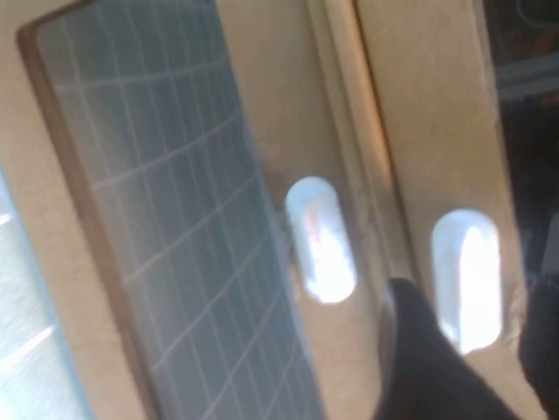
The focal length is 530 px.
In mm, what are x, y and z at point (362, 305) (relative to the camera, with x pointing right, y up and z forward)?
(28, -28, 166)

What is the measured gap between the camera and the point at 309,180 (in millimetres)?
159

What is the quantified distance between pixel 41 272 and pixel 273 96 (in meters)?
0.118

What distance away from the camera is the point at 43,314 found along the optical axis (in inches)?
8.52

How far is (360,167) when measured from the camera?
0.153 metres

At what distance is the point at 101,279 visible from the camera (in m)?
0.200

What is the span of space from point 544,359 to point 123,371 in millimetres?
154

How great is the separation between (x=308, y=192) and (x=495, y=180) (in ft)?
0.170

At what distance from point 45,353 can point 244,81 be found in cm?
13.9

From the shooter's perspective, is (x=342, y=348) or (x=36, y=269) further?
(x=36, y=269)

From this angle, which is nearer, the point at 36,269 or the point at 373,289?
the point at 373,289

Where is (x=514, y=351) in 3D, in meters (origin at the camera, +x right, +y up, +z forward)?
(0.071, -0.040, 0.156)

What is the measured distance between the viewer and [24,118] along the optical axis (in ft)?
0.619

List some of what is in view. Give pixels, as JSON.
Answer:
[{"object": "window", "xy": [158, 220]}]

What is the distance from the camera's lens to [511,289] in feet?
0.496

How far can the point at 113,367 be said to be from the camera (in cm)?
20.9

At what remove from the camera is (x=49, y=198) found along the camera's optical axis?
0.641 feet

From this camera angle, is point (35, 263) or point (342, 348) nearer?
point (342, 348)
